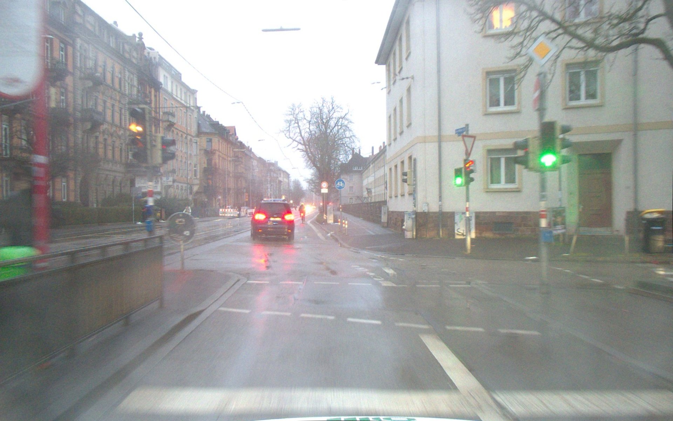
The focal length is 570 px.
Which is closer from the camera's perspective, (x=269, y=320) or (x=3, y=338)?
(x=3, y=338)

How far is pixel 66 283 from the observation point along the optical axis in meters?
4.96

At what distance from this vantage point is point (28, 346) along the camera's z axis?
173 inches

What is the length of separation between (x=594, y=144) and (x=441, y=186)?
19.7 ft

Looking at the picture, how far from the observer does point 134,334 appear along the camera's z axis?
6.19 metres

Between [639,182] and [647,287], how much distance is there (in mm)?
12133

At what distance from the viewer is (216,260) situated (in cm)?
1570

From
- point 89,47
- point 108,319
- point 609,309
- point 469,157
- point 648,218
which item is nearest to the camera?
point 89,47

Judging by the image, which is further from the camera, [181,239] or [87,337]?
[181,239]

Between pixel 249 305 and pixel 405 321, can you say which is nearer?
pixel 405 321

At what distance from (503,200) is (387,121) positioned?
14287 millimetres

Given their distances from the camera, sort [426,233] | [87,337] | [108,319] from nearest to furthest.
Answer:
1. [87,337]
2. [108,319]
3. [426,233]

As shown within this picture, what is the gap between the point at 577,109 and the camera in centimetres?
2167

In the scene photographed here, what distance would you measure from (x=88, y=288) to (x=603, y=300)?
792 cm

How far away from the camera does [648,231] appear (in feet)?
54.0

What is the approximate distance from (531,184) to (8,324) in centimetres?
2083

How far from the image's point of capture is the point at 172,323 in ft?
23.1

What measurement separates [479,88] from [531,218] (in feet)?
17.8

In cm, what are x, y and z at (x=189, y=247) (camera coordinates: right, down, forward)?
(-330, 84, 1228)

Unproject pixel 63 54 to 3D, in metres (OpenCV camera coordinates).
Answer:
(-2.41, -1.25, 4.90)

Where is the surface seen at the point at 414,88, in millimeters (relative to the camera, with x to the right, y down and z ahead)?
(3159, -4954, 24842)

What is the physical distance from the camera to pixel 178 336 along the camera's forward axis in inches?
263

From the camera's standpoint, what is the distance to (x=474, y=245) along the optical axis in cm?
2085
